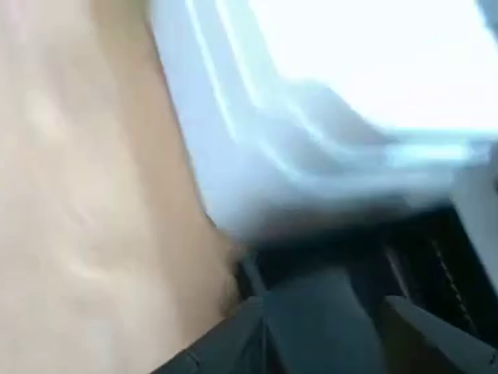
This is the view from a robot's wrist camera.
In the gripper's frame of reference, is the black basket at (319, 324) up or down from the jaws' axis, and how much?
The gripper's vertical error to the black basket at (319, 324), expressed in its own frame, is 6.9 centimeters down.

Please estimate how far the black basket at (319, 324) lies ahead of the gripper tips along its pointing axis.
The approach depth from the fingertips to the black basket at (319, 324) is about 10.6 centimeters.

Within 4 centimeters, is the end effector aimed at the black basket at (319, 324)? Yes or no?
no

